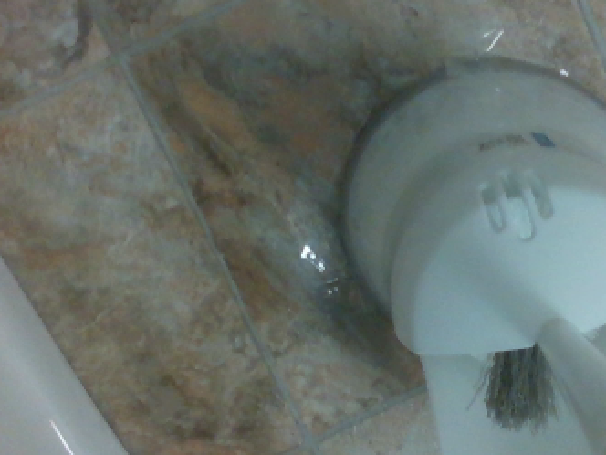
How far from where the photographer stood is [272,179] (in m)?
0.503

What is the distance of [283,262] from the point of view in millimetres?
511

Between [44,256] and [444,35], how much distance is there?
208 mm

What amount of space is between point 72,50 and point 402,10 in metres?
0.147

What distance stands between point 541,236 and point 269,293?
0.214 meters

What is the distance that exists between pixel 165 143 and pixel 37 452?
0.150 metres

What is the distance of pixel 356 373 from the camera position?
521 millimetres

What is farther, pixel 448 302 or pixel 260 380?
pixel 260 380

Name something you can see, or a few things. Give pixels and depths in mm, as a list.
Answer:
- holder (501, 220): 328 mm

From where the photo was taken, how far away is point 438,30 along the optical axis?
0.483 metres

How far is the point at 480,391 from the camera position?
0.400 meters

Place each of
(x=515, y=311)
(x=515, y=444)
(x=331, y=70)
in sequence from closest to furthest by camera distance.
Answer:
(x=515, y=311), (x=515, y=444), (x=331, y=70)

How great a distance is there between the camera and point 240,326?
1.704ft

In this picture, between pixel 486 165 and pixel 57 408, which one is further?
pixel 57 408

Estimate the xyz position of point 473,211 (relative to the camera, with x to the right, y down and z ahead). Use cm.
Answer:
(5.2, -0.5, 33.3)

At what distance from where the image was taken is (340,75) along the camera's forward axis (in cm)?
49.1

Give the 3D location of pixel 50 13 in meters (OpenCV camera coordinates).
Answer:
(-0.111, -0.094, 0.494)

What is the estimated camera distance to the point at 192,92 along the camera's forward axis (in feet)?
1.631
